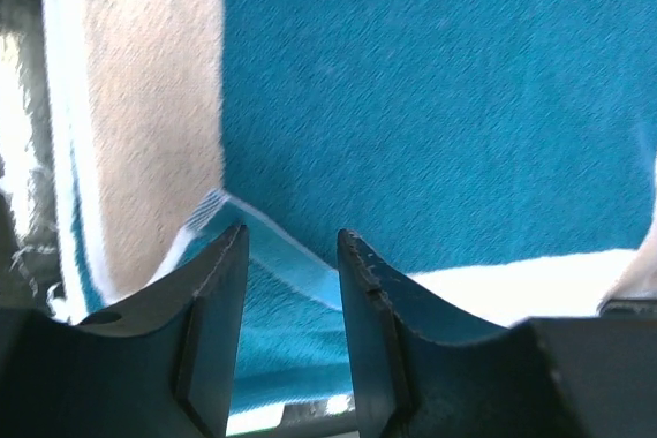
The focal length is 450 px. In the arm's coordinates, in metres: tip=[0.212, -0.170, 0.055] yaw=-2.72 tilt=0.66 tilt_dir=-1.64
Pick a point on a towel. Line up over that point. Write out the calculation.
Towel: pixel (425, 77)
Where the gripper would land: (262, 205)
Offset right in the picture ≈ 0.073 m
Offset up in the picture ≈ 0.050 m
Picture right, in the arm's axes = (cos(yaw), sin(yaw)) = (cos(-2.72), sin(-2.72)) = (-0.912, -0.409)
Picture up, in the arm's axes = (-sin(yaw), cos(yaw)) = (0.409, -0.912)
Move = offset right · picture right + offset up · picture up = 0.073 · (-0.912, -0.409) + 0.050 · (0.409, -0.912) = (-0.046, -0.075) m
New position = tip + move = (0.212, -0.170) + (-0.046, -0.075) = (0.166, -0.245) m
Length of the move = √((-0.046)² + (-0.075)²) = 0.088 m
Lined up already (within 0.02 m)? 0.088 ≥ 0.02, so no
